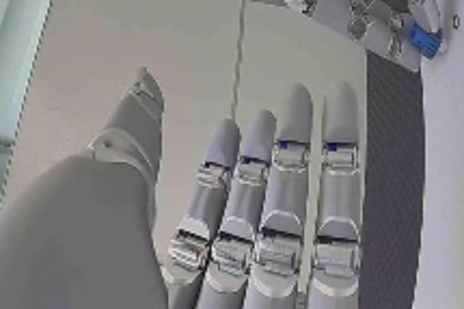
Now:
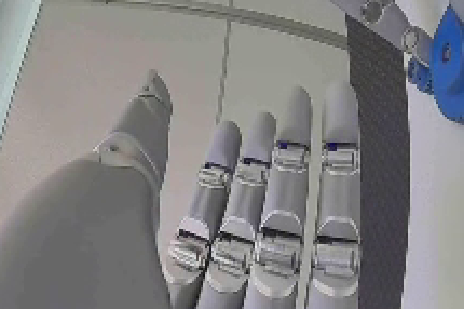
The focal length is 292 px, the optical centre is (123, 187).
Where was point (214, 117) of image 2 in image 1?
[230, 104]
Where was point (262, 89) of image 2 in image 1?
[277, 69]
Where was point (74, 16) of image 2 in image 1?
[88, 1]
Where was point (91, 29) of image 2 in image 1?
[105, 14]
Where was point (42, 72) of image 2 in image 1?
[57, 58]
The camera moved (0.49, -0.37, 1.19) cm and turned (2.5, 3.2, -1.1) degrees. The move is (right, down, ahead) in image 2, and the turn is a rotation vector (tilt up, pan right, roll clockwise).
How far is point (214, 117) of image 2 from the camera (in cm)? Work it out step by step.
In image 1: (230, 104)
Lens distortion: too large to triangulate
Estimated depth: about 95.0 cm
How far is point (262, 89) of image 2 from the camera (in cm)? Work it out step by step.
In image 1: (277, 69)
Lens distortion: too large to triangulate
Estimated depth: about 91.7 cm
